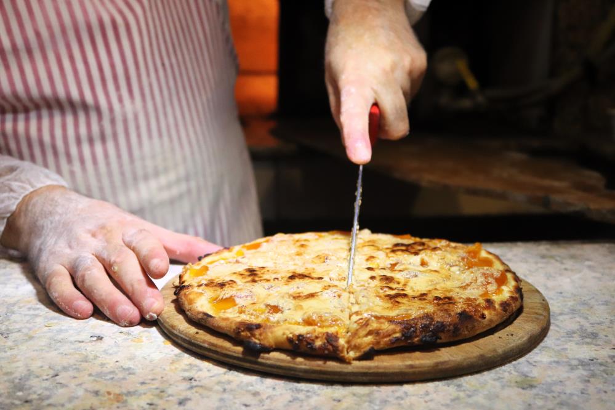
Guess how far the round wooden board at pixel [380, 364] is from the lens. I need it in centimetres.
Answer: 79.0
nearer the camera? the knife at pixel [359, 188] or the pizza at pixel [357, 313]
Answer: pizza
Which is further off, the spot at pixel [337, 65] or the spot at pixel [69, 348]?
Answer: spot at pixel [337, 65]
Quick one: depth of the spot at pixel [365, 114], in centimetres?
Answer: 103.0
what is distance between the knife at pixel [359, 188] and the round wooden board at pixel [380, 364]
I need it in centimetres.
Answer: 26.4
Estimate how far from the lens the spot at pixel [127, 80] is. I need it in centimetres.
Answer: 121.8
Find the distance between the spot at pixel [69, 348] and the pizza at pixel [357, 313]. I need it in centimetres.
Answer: 25.3
